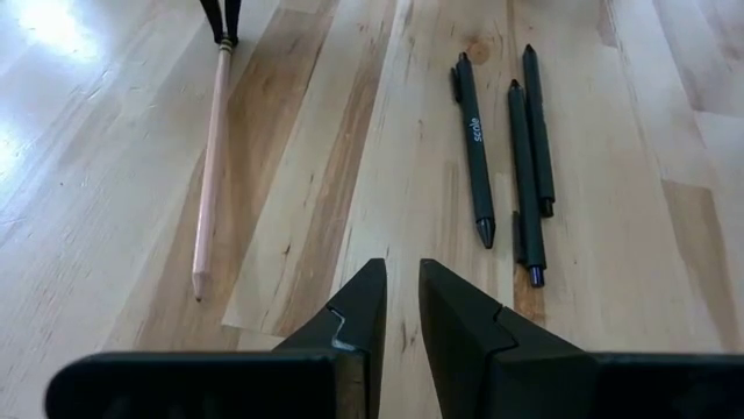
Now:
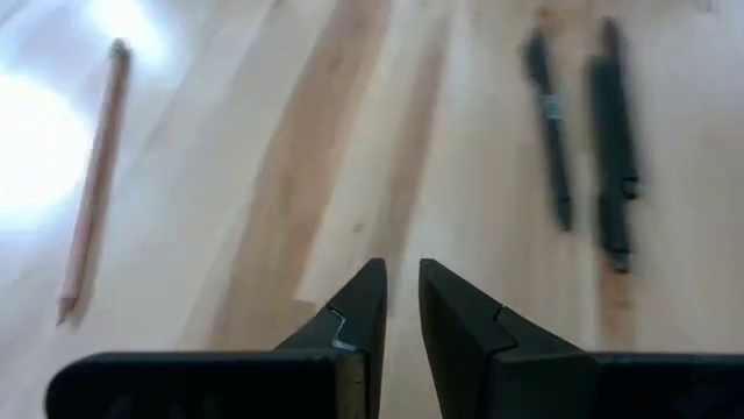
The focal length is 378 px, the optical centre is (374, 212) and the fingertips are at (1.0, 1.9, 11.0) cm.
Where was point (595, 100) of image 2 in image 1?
[516, 124]
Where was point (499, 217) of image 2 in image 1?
[426, 235]
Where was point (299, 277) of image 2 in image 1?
[227, 300]
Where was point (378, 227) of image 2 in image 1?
[307, 249]
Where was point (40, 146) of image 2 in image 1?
out of view
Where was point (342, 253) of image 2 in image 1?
[271, 275]
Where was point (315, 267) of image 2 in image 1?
[243, 289]
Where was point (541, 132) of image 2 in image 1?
[465, 153]
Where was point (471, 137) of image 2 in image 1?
[401, 158]
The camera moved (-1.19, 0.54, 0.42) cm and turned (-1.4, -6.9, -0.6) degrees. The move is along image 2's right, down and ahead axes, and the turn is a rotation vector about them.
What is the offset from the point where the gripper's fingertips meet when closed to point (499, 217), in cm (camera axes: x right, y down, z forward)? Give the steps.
In image 1: (426, 235)
Lens distortion: small
Corrected for the turn = (426, 235) rotated by (1.4, 6.9, 0.6) degrees = (473, 227)
Shift in x = 473 - 499 = -26 px
Pixels from centre = 473 - 374 = 99 px
Depth = (focal length * move right - pixels from centre * move ahead) / shift = (378 * (-1.19) - 99 * 0.42) / (-26) = (-449.82 - 41.58) / (-26) = -491.4 / (-26) = 18.9 cm
Right of the camera = (x - centre x) * depth / focal length = (499 - 374) * 18.9 / 378 = 6.2 cm
Down from the camera = (y - centre y) * depth / focal length = (217 - 212) * 18.9 / 378 = 0.2 cm
Offset = (right, down, depth) - fingertips = (6.2, 0.2, 18.9) - (1.0, 1.9, 11.0) = (5.2, -1.7, 7.9) cm
Between the fingers? no
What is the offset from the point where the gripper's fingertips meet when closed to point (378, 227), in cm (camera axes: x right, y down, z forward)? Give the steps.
In image 1: (307, 249)
Lens distortion: small
Corrected for the turn = (307, 249) rotated by (1.4, 6.9, 0.6) degrees = (353, 239)
Shift in x = 353 - 378 = -25 px
Pixels from centre = 353 - 374 = -21 px
Depth = (focal length * move right - pixels from centre * move ahead) / shift = (378 * (-1.19) - (-21) * 0.42) / (-25) = (-449.82 - (-8.82)) / (-25) = -441 / (-25) = 17.6 cm
Right of the camera = (x - centre x) * depth / focal length = (378 - 374) * 17.6 / 378 = 0.2 cm
Down from the camera = (y - centre y) * depth / focal length = (227 - 212) * 17.6 / 378 = 0.7 cm
Offset = (right, down, depth) - fingertips = (0.2, 0.7, 17.6) - (1.0, 1.9, 11.0) = (-0.8, -1.2, 6.6) cm
Between the fingers? no
